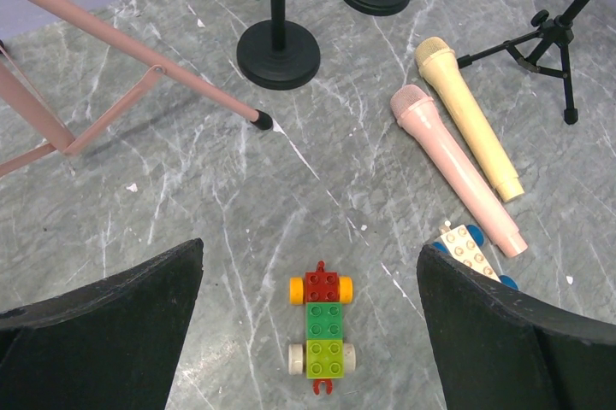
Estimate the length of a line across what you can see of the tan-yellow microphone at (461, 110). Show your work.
Actual span ≈ 23.1 cm
Edge pixels: (425, 40), (508, 200)
Span in pixels = √((508 - 425)² + (200 - 40)²) = 180 px
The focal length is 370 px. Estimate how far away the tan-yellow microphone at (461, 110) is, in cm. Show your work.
Distance from the camera = focal length · actual span / span in pixels = 370 · 23.1 / 180 = 47.5 cm
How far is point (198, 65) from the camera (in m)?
0.476
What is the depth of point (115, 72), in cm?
45.9
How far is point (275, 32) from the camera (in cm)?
45.0
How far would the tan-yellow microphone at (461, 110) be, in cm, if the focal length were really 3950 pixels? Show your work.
Distance from the camera = focal length · actual span / span in pixels = 3950 · 23.1 / 180 = 506.9 cm
